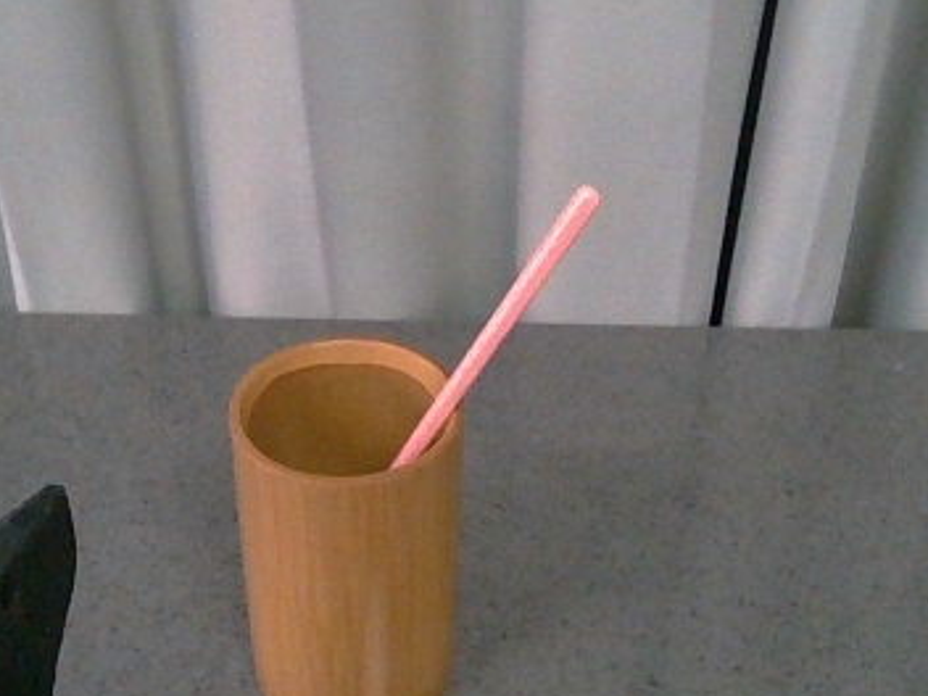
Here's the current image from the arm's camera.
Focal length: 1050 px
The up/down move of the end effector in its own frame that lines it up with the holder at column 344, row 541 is 0.171 m down.
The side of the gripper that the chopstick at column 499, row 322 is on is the right.
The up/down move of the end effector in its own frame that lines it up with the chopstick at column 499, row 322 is 0.109 m down.
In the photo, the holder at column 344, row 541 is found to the left of the gripper.
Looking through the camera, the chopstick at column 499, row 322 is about 0.335 m away.
